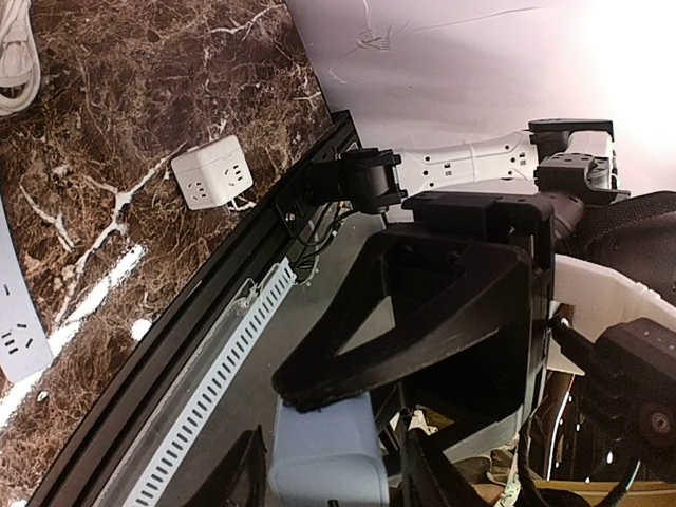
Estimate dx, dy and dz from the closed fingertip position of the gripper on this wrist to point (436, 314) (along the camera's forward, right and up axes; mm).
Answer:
(3, 27, 38)

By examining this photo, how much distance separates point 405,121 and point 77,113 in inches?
21.82

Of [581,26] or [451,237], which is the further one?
[581,26]

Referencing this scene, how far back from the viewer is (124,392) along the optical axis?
28.5cm

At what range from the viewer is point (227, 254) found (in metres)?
0.411

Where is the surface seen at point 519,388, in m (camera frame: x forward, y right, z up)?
(0.118, 0.072, -0.050)

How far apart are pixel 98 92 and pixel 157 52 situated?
0.087 meters

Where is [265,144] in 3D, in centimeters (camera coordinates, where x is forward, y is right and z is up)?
(46.9, -8.6, 14.9)

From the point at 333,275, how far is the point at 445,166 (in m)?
0.269

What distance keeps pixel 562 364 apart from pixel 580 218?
0.299 feet

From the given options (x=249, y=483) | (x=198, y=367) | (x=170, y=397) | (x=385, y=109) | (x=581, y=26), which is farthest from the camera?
(x=385, y=109)

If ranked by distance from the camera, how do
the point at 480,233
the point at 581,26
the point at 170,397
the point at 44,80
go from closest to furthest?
the point at 480,233 < the point at 44,80 < the point at 170,397 < the point at 581,26

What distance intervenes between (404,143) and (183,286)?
50.8 centimetres

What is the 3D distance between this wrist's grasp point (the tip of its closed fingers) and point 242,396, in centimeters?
36.6

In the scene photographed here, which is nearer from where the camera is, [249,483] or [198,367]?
[249,483]

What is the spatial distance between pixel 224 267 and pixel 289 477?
0.354 metres

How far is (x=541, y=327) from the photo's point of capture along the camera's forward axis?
4.58 inches

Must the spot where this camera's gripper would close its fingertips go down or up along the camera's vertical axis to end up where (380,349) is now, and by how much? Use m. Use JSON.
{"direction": "up", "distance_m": 0.029}

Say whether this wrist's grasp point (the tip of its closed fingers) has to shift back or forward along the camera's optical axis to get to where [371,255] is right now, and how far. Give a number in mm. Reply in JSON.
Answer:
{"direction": "forward", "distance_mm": 40}

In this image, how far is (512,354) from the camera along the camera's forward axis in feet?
0.380

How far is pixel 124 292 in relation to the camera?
0.965ft

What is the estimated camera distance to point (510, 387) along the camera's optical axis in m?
0.121

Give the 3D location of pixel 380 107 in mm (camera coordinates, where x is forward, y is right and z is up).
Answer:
(640, 97, 278)

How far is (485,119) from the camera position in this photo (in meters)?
0.586

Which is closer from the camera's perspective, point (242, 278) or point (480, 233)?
point (480, 233)

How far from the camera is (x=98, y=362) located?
266 millimetres

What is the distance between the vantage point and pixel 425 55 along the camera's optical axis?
21.30 inches
